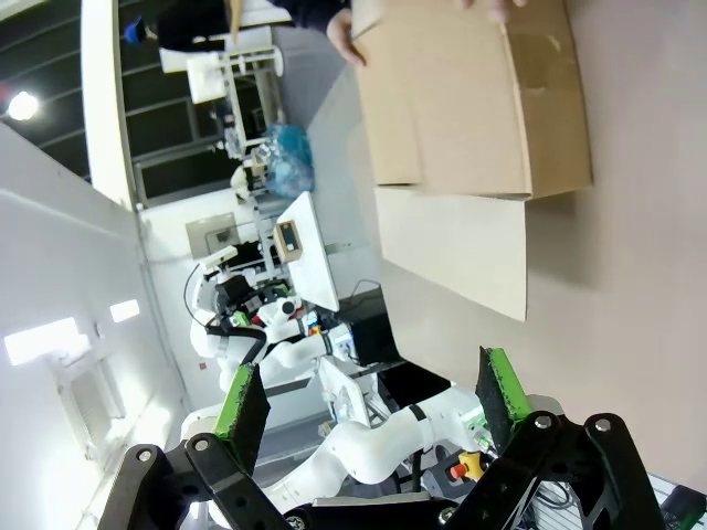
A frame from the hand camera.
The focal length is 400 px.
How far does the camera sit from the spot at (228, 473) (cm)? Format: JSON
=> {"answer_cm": 8.7}
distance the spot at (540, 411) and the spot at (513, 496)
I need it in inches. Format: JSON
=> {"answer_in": 1.3}
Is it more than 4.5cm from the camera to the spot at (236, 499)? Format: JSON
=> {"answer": true}
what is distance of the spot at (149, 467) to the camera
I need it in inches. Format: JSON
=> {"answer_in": 3.4}
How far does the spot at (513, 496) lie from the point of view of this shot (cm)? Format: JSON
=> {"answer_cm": 7.1}
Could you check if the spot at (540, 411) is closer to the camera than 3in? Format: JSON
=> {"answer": false}
